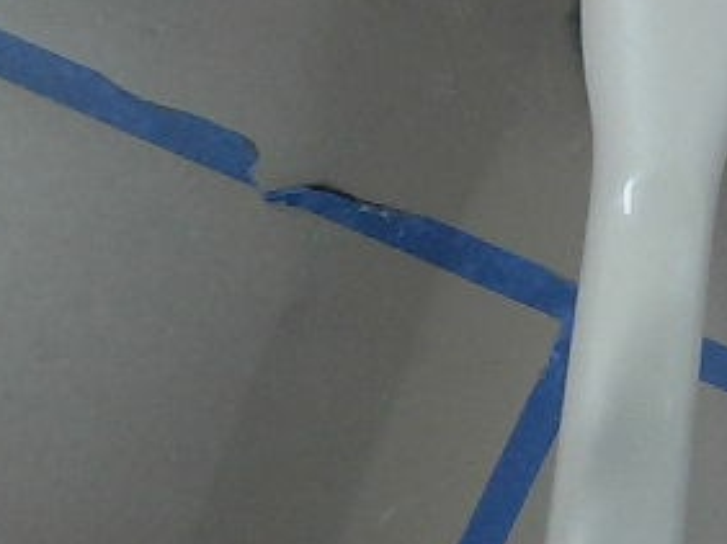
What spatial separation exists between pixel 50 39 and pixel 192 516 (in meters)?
0.116

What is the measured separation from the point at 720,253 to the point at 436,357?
0.070m

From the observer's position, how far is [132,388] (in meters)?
0.293

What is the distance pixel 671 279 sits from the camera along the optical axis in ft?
0.684

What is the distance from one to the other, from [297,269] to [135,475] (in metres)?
0.063

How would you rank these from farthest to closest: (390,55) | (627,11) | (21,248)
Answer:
(21,248), (390,55), (627,11)

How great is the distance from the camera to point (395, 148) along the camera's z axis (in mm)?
271

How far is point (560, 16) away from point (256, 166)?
3.02 inches

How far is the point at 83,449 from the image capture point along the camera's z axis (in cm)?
29.9

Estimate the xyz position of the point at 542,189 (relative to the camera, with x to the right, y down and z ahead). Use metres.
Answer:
(0.041, -0.019, 0.270)

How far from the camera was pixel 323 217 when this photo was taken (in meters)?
0.278

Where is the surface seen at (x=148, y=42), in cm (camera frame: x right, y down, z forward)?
(-4.8, -5.1, 27.3)

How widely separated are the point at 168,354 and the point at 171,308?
0.037 ft

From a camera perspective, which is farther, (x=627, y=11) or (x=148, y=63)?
(x=148, y=63)

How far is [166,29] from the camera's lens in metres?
0.271

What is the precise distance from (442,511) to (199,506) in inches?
2.25

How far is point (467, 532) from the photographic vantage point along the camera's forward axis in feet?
0.960

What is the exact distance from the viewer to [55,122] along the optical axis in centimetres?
28.0

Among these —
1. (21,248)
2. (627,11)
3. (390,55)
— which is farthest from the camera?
(21,248)

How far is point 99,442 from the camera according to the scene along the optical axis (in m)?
0.298

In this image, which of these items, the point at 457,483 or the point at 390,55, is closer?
the point at 390,55

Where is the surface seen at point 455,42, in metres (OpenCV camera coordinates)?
(0.020, -0.051, 0.264)

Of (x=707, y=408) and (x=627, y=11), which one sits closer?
(x=627, y=11)
